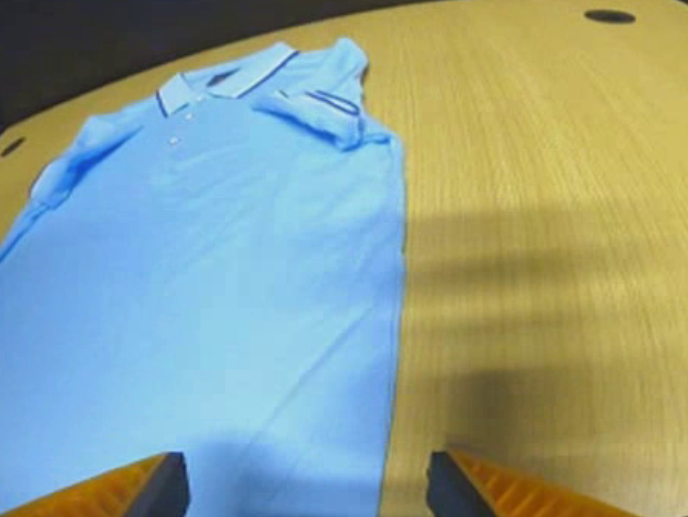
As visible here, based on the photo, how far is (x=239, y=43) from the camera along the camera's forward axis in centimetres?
63.4

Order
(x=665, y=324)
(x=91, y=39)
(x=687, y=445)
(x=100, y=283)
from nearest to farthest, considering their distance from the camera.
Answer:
(x=687, y=445) → (x=665, y=324) → (x=100, y=283) → (x=91, y=39)

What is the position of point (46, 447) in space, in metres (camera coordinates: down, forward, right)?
(0.140, 0.253, -0.192)

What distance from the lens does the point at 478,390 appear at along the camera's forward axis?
216 millimetres

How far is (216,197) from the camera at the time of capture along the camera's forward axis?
1.189 ft

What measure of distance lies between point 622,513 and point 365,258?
8.36 inches

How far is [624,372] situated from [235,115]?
0.39 meters

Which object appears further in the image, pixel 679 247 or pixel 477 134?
pixel 477 134

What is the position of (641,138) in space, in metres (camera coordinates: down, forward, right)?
(-0.097, 0.293, 0.214)

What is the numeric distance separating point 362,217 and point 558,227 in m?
0.12

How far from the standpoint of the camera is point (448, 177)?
1.027ft

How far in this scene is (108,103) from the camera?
0.61 meters

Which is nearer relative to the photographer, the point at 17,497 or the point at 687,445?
the point at 687,445

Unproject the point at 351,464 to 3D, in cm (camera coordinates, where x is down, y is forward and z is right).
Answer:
(10.6, 20.4, 0.5)

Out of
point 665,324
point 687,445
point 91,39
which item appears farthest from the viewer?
point 91,39

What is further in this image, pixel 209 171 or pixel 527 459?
pixel 209 171

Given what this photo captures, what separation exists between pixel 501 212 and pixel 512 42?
268mm

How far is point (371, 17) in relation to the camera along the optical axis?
56.1 centimetres

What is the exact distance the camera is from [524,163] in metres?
0.30

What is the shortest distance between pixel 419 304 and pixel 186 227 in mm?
193

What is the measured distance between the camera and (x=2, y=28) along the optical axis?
1.699 ft

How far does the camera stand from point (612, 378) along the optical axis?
0.649 ft

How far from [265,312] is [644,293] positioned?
0.692 ft
